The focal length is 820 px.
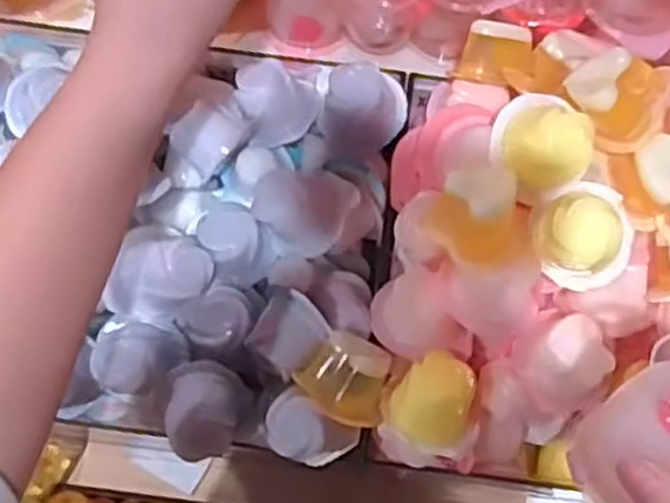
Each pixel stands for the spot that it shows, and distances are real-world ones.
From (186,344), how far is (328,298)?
9.3cm

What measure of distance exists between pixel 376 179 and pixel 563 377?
17.0 cm

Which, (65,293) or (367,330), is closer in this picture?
(65,293)

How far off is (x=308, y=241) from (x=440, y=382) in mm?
123

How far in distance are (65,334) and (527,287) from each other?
24.4 centimetres

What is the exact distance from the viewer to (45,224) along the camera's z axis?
0.35 m

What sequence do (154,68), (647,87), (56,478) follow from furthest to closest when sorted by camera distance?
(56,478), (647,87), (154,68)

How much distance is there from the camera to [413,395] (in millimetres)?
470

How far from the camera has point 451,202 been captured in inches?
17.62

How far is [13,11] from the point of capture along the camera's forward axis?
0.58 m

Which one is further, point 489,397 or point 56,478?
point 56,478

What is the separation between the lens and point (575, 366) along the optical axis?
0.45 m

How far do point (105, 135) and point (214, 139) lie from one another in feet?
0.47

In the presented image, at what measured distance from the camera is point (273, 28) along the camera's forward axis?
0.57 m

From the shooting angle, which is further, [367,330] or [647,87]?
[367,330]

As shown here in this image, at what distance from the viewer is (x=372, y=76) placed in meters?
0.50

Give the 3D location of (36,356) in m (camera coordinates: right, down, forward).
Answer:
(-0.128, 0.045, 0.365)

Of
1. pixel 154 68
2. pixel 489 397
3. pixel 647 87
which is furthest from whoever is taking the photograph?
pixel 489 397

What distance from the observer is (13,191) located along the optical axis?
0.35 metres

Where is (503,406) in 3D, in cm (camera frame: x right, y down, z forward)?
(9.8, 9.0, 47.8)

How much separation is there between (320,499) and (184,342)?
20.2 centimetres

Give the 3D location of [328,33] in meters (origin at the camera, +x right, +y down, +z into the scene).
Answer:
(-0.004, -0.152, 0.572)
